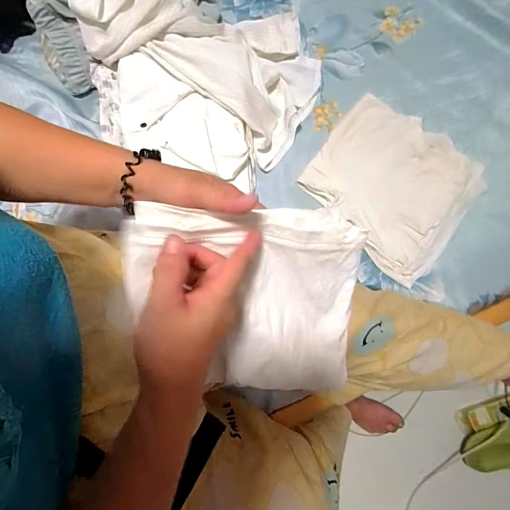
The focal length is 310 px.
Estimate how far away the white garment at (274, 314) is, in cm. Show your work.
Opposite edges: (123, 284), (355, 284)
Real size ~ 23.2 cm
Size in the image = 355 - 123 = 232 px
Distance from the camera = focal length * real size / size in the image = 310 * 23.2 / 232 = 31.0 cm
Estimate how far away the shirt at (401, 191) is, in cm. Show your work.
Opposite edges: (325, 142), (453, 234)
Real size ~ 28.3 cm
Size in the image = sqrt((453 - 325)**2 + (234 - 142)**2) = 158 px
Distance from the camera = focal length * real size / size in the image = 310 * 28.3 / 158 = 55.5 cm
